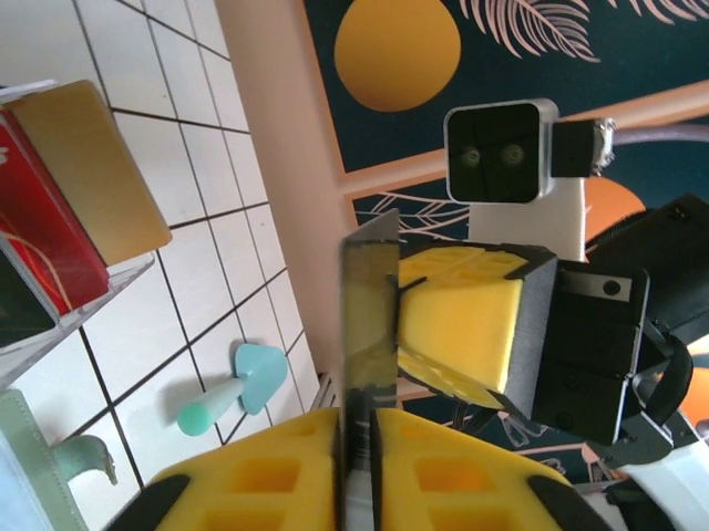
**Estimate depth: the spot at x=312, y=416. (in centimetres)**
approx. 8.4 centimetres

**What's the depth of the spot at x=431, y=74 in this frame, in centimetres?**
approx. 63.0 centimetres

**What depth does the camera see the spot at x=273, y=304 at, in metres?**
approx. 0.583 metres

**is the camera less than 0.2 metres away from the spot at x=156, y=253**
no

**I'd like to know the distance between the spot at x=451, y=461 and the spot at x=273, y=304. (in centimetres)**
approx. 52.8 centimetres

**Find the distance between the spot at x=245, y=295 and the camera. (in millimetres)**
approx. 506 millimetres

